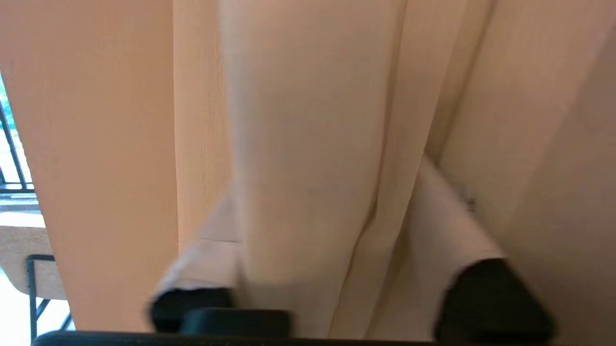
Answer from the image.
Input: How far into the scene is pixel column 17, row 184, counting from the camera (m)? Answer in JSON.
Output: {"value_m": 1.73}
